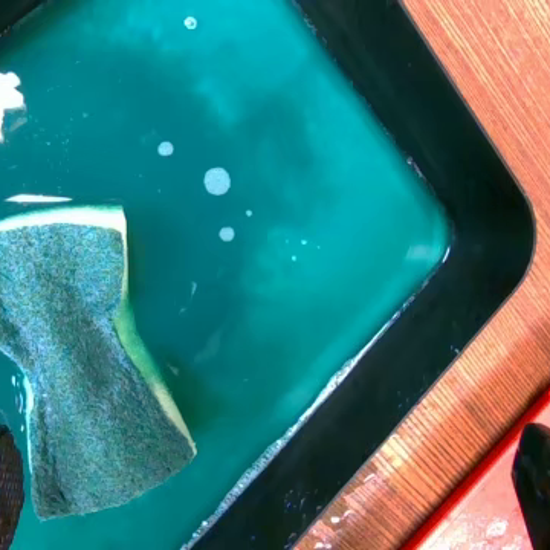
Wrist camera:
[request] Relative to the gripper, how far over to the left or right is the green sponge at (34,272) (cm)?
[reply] 6.6 left
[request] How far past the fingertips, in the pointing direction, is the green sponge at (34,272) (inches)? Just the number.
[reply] 2.2
